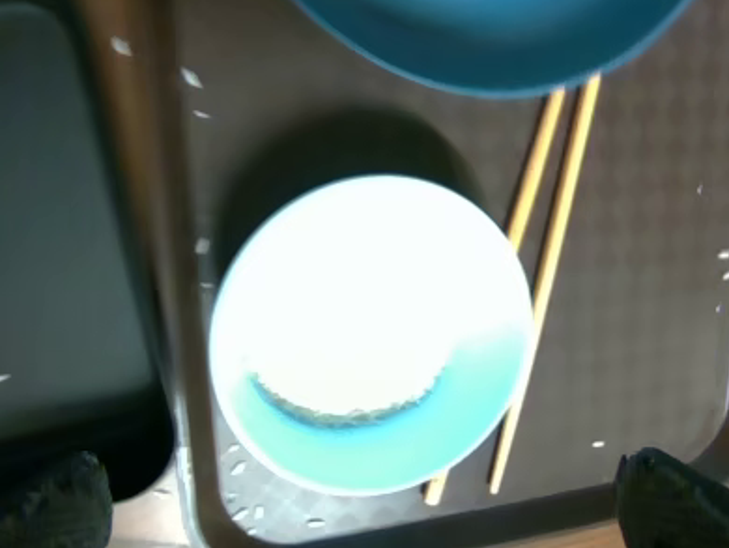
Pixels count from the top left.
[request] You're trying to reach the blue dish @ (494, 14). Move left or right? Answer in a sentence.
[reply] The side of the gripper that the blue dish @ (494, 14) is on is the right.
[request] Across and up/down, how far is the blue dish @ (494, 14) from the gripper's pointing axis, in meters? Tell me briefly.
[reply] Shift 0.055 meters right and 0.057 meters up.
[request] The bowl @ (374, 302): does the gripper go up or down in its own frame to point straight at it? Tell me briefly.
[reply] Go down.
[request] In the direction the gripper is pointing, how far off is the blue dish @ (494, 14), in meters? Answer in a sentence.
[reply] The gripper's remaining advance to be level with the blue dish @ (494, 14) is 0.195 meters.
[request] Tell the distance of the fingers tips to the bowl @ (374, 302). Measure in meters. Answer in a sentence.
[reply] From the end effector fingertips to the bowl @ (374, 302) it is 0.160 meters.
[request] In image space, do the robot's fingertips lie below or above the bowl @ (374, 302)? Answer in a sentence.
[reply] The robot's fingertips appear below the bowl @ (374, 302) in the camera image.
